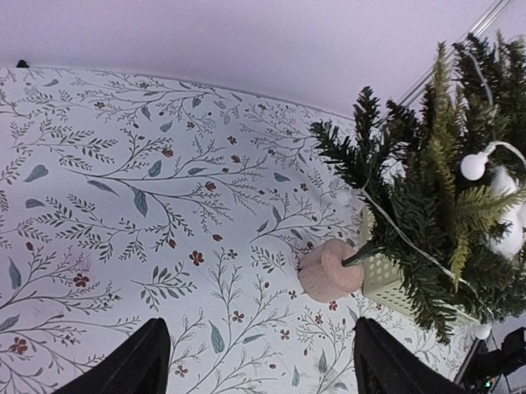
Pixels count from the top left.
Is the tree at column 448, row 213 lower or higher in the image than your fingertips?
The tree at column 448, row 213 is higher in the image.
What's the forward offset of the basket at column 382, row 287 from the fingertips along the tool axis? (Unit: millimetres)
Something like 214 mm.
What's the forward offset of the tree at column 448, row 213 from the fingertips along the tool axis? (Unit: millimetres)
Something like 81 mm.
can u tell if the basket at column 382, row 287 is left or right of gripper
From what I can see, right.
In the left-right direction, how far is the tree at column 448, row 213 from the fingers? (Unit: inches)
Best guess: 5.1 in right.
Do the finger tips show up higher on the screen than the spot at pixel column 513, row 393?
Yes.
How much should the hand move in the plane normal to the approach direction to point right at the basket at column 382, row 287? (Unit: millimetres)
Shift 179 mm right and 199 mm down.
